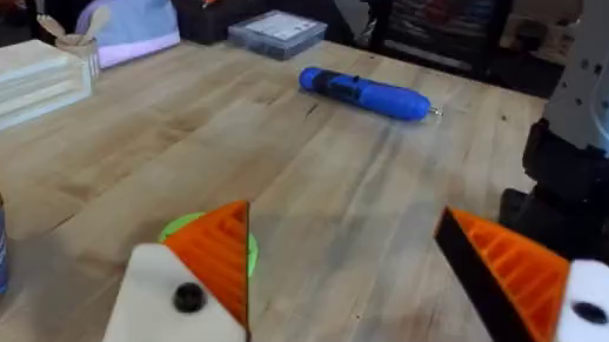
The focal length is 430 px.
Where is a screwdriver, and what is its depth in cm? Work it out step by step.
Location: (395, 101)
Endpoints: (298, 79), (440, 112)
Span in the image = √((440 - 298)² + (112 - 79)²) = 146 px
Real span ≈ 23.8 cm
Distance = focal length · real span / span in the image = 430 · 23.8 / 146 = 70.1 cm
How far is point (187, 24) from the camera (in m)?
0.829
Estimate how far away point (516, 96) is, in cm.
78.7
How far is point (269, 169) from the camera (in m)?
0.516
